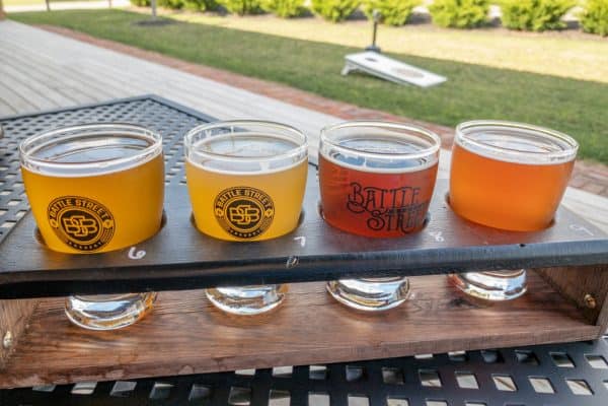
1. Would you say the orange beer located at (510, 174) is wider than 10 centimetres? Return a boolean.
false
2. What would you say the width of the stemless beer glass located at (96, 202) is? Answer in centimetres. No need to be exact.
6 centimetres
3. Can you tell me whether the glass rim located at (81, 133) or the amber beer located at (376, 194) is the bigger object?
the amber beer
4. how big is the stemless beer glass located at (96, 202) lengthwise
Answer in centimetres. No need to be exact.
10 centimetres
